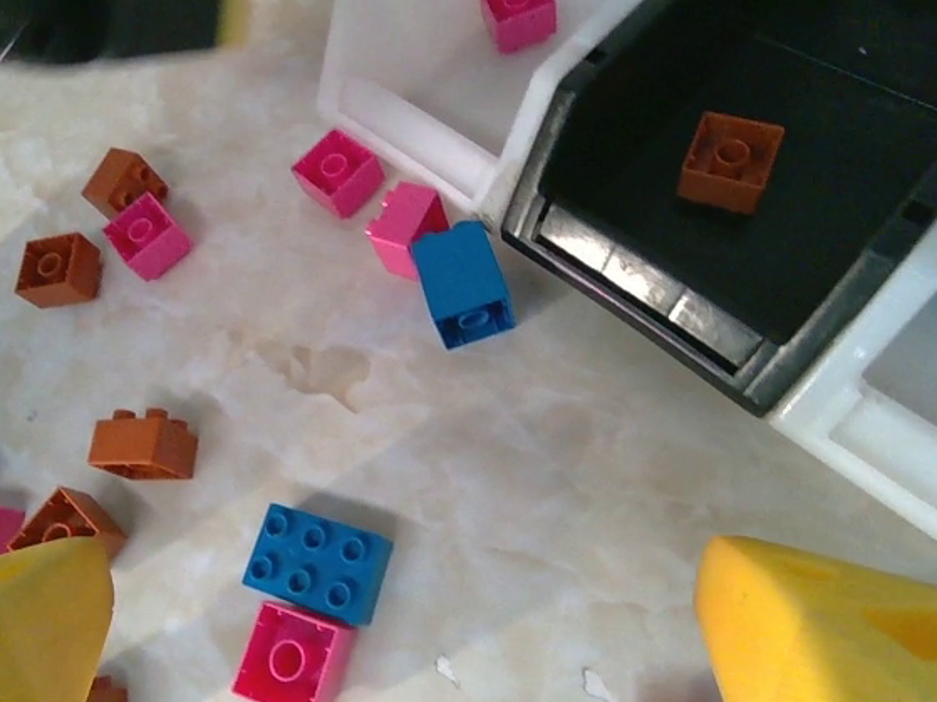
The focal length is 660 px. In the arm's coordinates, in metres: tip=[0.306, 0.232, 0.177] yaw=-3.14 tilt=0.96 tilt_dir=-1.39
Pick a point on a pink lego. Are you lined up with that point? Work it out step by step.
Pink lego: pixel (518, 0)
Going straight down, the gripper lands at: (519, 629)
Offset right in the image ≈ 0.029 m
Offset up in the image ≈ 0.294 m
Image right, in the arm's axes = (cos(yaw), sin(yaw)) = (cos(-3.14), sin(-3.14)) = (-1.000, -0.002)
Image up, in the arm's axes = (-sin(yaw), cos(yaw)) = (0.002, -1.000)
Move = offset right · image right + offset up · image up = 0.029 · (-1.000, -0.002) + 0.294 · (0.002, -1.000) = (-0.028, -0.294) m
Goal = tip + move = (0.306, 0.232) + (-0.028, -0.294) = (0.278, -0.062) m
Distance to move = √((-0.028)² + (-0.294)²) = 0.295 m
Lined up (within 0.02 m)? 0.295 ≥ 0.02, so no
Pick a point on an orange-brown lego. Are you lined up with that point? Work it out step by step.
Orange-brown lego: pixel (729, 160)
Going straight down, the gripper lands at: (519, 629)
Offset right in the image ≈ 0.106 m
Offset up in the image ≈ 0.175 m
Image right, in the arm's axes = (cos(yaw), sin(yaw)) = (cos(-3.14), sin(-3.14)) = (-1.000, -0.002)
Image up, in the arm's axes = (-sin(yaw), cos(yaw)) = (0.002, -1.000)
Move = offset right · image right + offset up · image up = 0.106 · (-1.000, -0.002) + 0.175 · (0.002, -1.000) = (-0.106, -0.175) m
Goal = tip + move = (0.306, 0.232) + (-0.106, -0.175) = (0.200, 0.057) m
Distance to move = √((-0.106)² + (-0.175)²) = 0.205 m
Lined up (within 0.02 m)? 0.205 ≥ 0.02, so no
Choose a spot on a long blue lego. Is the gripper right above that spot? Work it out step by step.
Long blue lego: pixel (320, 565)
Going straight down, the gripper lands at: (519, 629)
Offset right in the image ≈ -0.068 m
Offset up in the image ≈ 0.021 m
Image right, in the arm's axes = (cos(yaw), sin(yaw)) = (cos(-3.14), sin(-3.14)) = (-1.000, -0.002)
Image up, in the arm's axes = (-sin(yaw), cos(yaw)) = (0.002, -1.000)
Move = offset right · image right + offset up · image up = -0.068 · (-1.000, -0.002) + 0.021 · (0.002, -1.000) = (0.068, -0.021) m
Goal = tip + move = (0.306, 0.232) + (0.068, -0.021) = (0.374, 0.211) m
Distance to move = √(0.068² + (-0.021)²) = 0.071 m
Lined up (within 0.02 m)? 0.071 ≥ 0.02, so no
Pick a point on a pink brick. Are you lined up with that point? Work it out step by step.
Pink brick: pixel (413, 213)
Going straight down, the gripper lands at: (519, 629)
Offset right in the image ≈ -0.027 m
Offset up in the image ≈ 0.162 m
Image right, in the arm's axes = (cos(yaw), sin(yaw)) = (cos(-3.14), sin(-3.14)) = (-1.000, -0.002)
Image up, in the arm's axes = (-sin(yaw), cos(yaw)) = (0.002, -1.000)
Move = offset right · image right + offset up · image up = -0.027 · (-1.000, -0.002) + 0.162 · (0.002, -1.000) = (0.027, -0.162) m
Goal = tip + move = (0.306, 0.232) + (0.027, -0.162) = (0.333, 0.070) m
Distance to move = √(0.027² + (-0.162)²) = 0.164 m
Lined up (within 0.02 m)? 0.164 ≥ 0.02, so no
